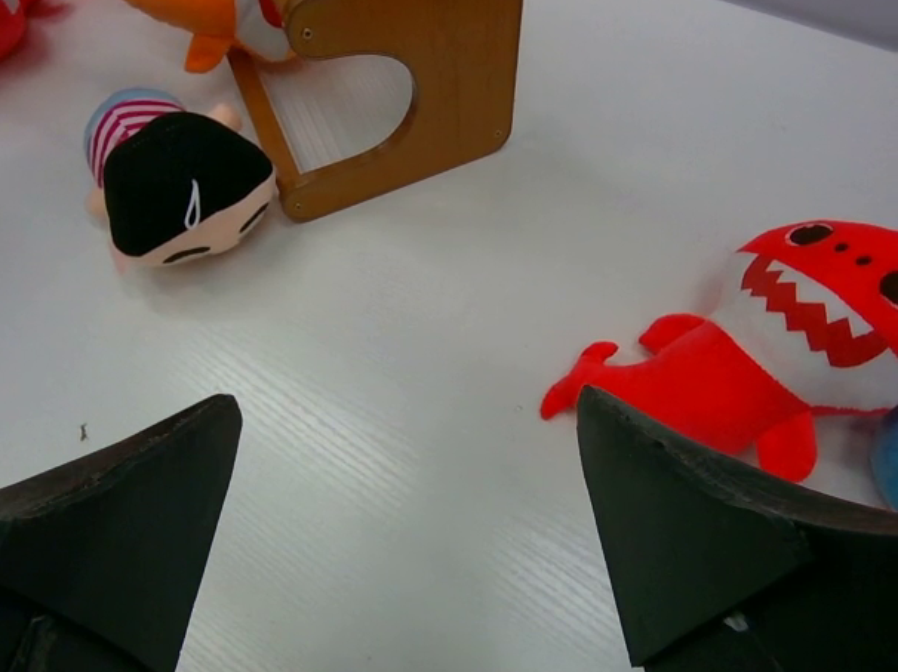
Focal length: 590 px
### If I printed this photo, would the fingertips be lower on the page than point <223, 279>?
Yes

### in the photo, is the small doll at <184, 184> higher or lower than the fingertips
Higher

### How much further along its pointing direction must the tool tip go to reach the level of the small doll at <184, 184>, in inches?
Roughly 9.0 in

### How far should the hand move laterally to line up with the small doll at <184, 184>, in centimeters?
Left 14.8 cm

